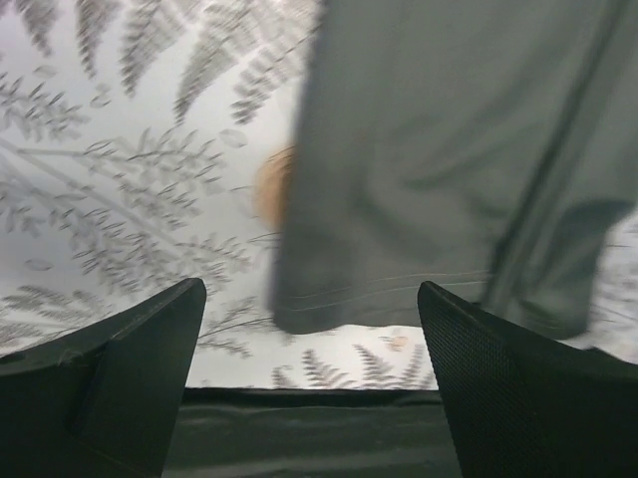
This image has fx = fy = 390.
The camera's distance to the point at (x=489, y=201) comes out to 7.9 inches.
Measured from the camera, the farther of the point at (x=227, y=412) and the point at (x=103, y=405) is the point at (x=227, y=412).
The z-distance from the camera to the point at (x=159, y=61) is 5.1 inches.
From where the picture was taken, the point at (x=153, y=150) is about 5.6 inches away.
